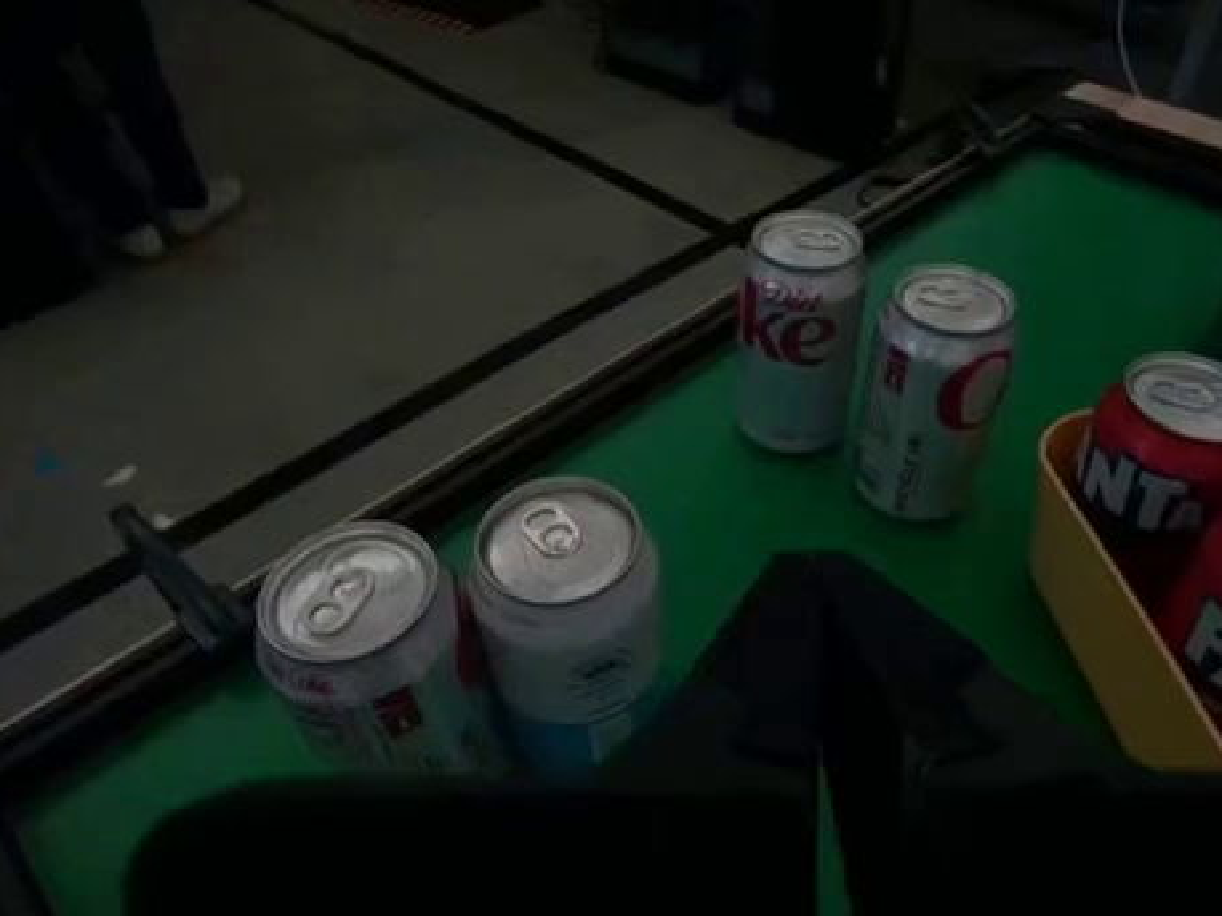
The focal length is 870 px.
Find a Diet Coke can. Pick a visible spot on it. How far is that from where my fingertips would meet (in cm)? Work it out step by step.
Where the fingertips would meet: at (802, 597), depth ≈ 11.0 cm
Diet Coke can: at (949, 315), depth ≈ 38.5 cm
Ahead = object depth - fingertip depth = 38.5 - 11.0 = 27.5 cm
Right of the fingertips ≈ 9.1 cm
Down from the fingertips ≈ -7.7 cm
Straight-line distance = sqrt(ahead^2 + right^2 + down^2) = sqrt(27.5^2 + 9.1^2 + (-7.7)^2) = 30.0 cm
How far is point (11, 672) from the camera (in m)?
1.385
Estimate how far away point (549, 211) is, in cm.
252.8
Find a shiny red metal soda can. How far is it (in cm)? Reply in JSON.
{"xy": [1175, 440], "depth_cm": 32.8}
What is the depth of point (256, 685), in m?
0.378
